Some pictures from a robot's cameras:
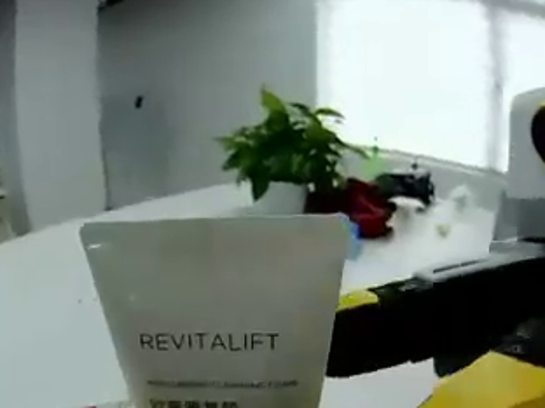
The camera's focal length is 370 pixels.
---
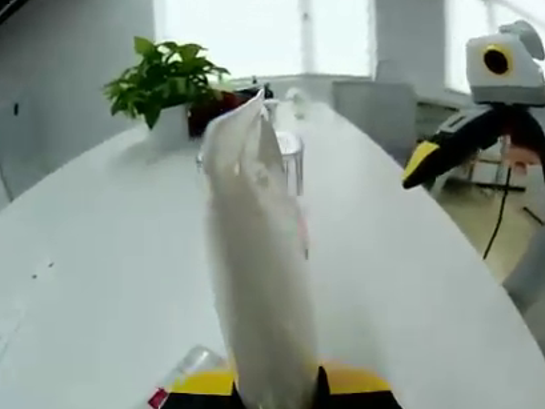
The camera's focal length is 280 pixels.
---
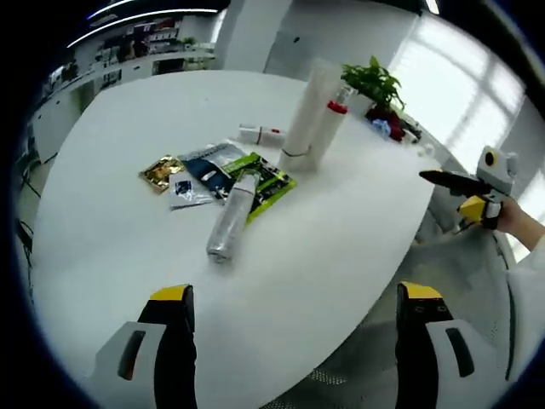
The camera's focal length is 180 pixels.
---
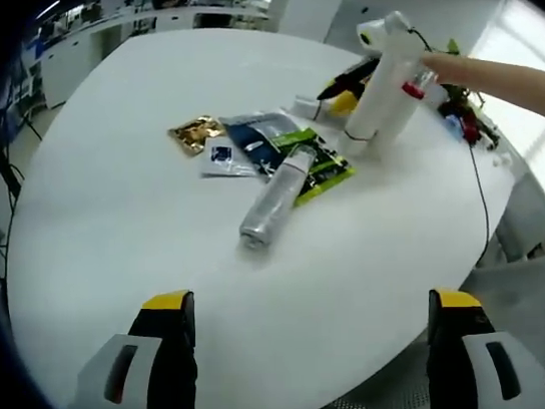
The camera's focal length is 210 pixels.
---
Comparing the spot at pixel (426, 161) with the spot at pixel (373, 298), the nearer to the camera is the spot at pixel (373, 298).
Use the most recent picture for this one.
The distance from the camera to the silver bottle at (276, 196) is 0.2 m.
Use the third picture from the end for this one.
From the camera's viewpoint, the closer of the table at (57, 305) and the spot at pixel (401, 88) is the table at (57, 305).
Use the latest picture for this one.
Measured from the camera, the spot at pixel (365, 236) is 0.2 m away.
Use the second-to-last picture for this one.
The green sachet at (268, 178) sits 0.3 m from the camera.
